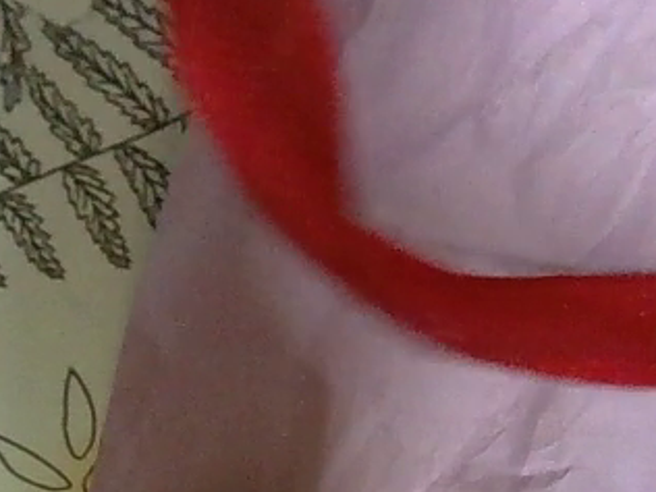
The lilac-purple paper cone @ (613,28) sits 0.078 metres from the camera.
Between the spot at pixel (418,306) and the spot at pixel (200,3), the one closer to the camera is the spot at pixel (200,3).
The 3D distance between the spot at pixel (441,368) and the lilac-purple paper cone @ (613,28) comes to 0.037 metres.
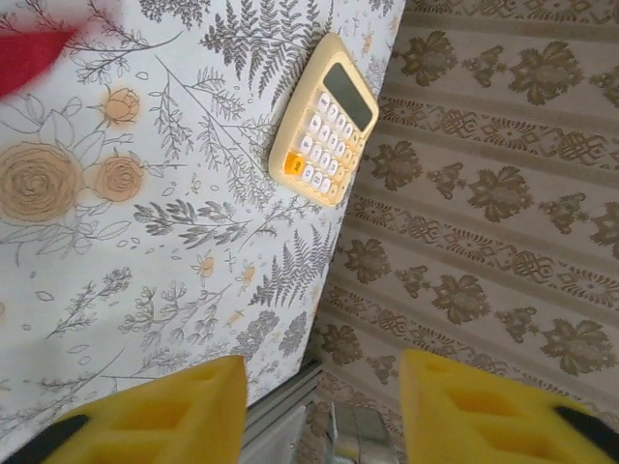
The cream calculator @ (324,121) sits 0.324 metres from the camera.
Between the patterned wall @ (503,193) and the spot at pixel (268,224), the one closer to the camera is the spot at pixel (268,224).
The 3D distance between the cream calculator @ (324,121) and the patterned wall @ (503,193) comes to 0.258 metres.
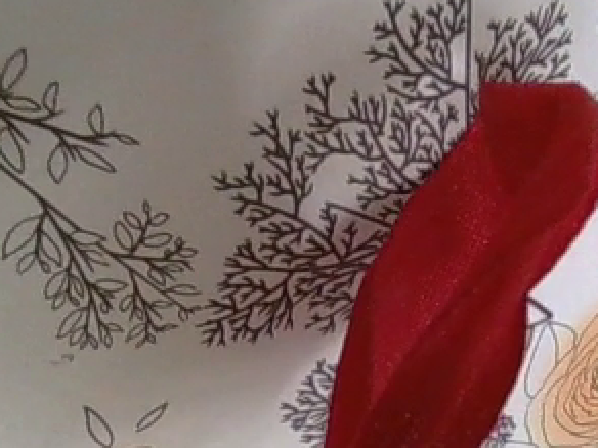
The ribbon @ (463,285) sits 0.078 metres from the camera.
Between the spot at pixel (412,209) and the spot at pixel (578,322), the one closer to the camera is the spot at pixel (412,209).
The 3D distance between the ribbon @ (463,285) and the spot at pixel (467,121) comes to 0.029 metres.
